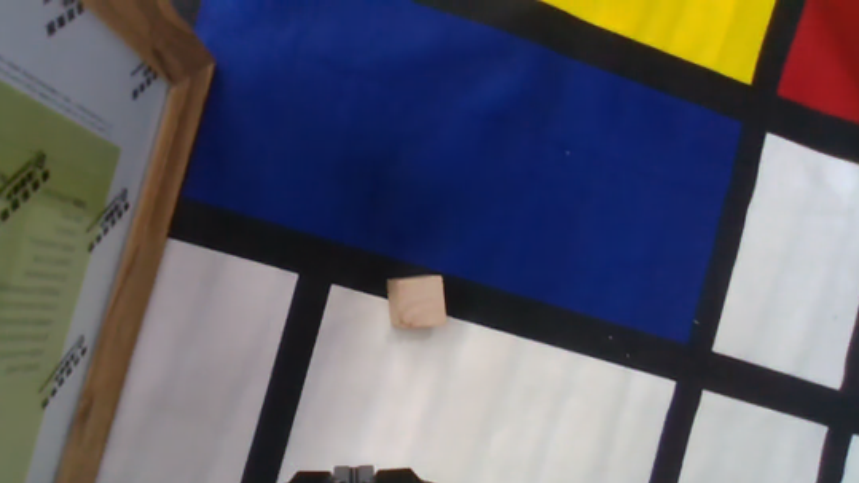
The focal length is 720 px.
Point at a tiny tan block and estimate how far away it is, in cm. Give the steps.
Position in the image: (418, 292)
Edges: (389, 305), (443, 300)
Size in pixels = sqrt((443 - 389)**2 + (305 - 300)**2) = 54 px
Real size ~ 3.4 cm
Distance from the camera = focal length * real size / size in pixels = 720 * 3.4 / 54 = 45.3 cm
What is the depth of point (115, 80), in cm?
34.1
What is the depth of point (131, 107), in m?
0.364
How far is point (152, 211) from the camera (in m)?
0.407
